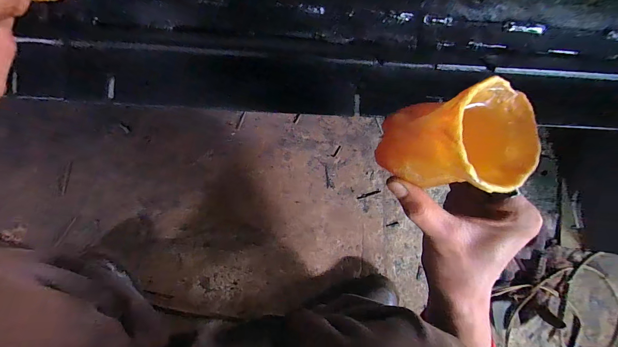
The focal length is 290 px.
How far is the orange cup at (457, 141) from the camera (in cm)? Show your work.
Opposite edges: (374, 151), (540, 151)
Actual size: about 10.0 cm
Size in pixels = 540 - 374 = 166 px
Distance from the camera = focal length * actual size / size in pixels = 290 * 10.0 / 166 = 17.5 cm
